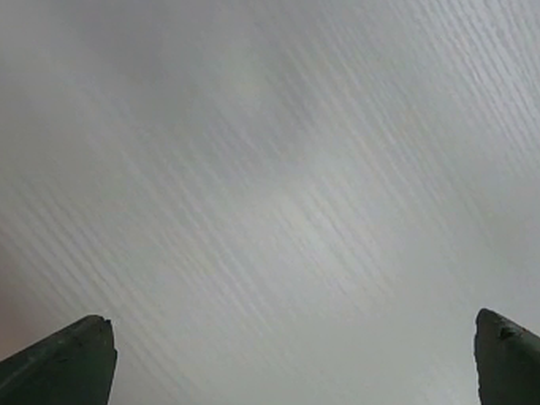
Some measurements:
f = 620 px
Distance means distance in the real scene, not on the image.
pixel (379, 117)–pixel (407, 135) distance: 0.014 meters
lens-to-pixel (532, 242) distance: 0.269 meters
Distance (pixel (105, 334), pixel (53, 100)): 0.109 meters
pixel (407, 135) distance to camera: 0.245 meters
